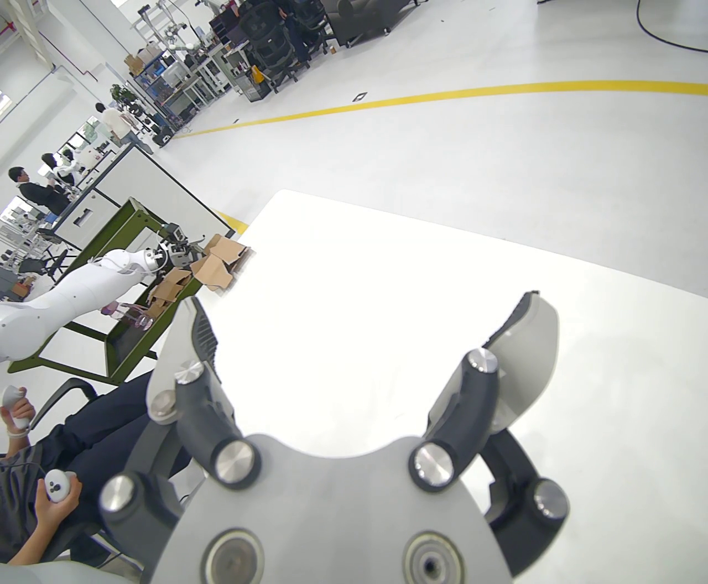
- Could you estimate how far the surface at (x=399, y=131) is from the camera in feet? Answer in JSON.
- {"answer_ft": 5.8}
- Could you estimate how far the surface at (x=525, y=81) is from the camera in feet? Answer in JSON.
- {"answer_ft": 4.9}
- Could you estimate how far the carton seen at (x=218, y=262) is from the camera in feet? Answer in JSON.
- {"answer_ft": 2.2}
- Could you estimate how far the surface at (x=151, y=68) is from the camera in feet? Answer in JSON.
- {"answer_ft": 11.7}
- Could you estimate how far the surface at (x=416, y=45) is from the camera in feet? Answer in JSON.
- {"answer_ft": 7.8}
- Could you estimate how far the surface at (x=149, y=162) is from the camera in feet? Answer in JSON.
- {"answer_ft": 4.6}
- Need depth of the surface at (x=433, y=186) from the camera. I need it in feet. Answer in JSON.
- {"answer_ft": 4.6}
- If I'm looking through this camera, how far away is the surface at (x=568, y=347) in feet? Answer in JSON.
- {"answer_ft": 0.9}
